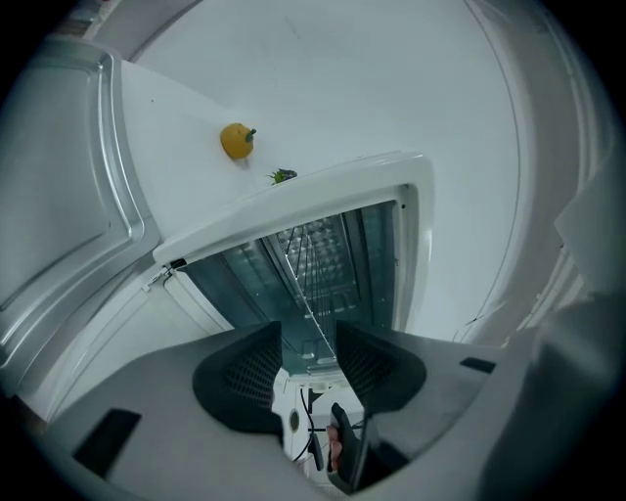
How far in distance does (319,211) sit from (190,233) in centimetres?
10.2

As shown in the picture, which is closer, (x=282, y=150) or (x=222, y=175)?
(x=222, y=175)

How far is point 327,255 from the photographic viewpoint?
1.326 ft

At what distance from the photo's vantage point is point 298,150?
0.405 meters

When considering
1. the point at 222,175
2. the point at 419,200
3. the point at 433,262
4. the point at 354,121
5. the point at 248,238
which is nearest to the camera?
the point at 419,200

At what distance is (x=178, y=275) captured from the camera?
12.6cm

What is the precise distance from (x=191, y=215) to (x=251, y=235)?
0.582 ft

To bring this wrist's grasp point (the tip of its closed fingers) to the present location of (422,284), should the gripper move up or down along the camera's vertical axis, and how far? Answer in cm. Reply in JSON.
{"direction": "up", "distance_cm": 2.3}

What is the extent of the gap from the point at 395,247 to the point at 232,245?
0.435 feet

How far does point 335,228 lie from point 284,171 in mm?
230

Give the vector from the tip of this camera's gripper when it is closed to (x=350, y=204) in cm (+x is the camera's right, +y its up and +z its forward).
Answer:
(1.7, 8.3, -1.8)

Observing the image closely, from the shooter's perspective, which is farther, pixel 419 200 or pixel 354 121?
pixel 354 121

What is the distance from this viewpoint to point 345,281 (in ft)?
1.453

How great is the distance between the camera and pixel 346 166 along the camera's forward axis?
0.270 ft

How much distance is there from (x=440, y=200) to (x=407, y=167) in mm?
628

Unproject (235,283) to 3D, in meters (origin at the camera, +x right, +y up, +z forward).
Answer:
(-0.117, -0.050, 0.208)

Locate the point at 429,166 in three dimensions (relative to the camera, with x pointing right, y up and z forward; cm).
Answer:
(7.4, 5.3, 7.1)

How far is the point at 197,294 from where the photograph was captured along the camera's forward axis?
0.468 feet

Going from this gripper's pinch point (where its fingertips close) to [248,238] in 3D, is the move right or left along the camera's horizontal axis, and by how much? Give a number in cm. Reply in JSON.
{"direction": "left", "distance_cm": 5.5}

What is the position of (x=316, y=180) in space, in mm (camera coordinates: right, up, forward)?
(3, 42, 83)

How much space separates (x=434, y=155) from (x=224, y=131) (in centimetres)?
68.7

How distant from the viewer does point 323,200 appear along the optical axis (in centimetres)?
8.7

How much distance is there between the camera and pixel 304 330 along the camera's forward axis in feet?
1.206

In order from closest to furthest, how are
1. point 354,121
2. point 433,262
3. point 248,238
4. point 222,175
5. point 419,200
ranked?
point 419,200 < point 248,238 < point 222,175 < point 354,121 < point 433,262

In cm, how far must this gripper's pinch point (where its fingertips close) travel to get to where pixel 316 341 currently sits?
28.0

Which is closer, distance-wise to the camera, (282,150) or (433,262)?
(282,150)

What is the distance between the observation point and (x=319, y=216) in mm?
97
